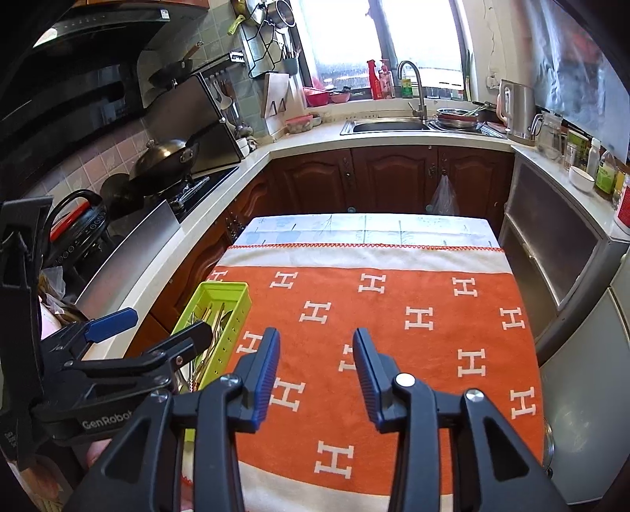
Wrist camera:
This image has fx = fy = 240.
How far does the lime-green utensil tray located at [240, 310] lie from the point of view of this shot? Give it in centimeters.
Around 40.5 centimeters.
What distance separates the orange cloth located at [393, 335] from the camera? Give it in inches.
The depth is 13.5 inches.
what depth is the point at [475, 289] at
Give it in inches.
Close to 14.3 inches.
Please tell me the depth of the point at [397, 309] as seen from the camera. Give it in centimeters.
Maybe 37.5 centimeters.
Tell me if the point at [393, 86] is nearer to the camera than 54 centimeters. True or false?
False
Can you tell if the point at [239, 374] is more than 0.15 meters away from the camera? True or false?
False
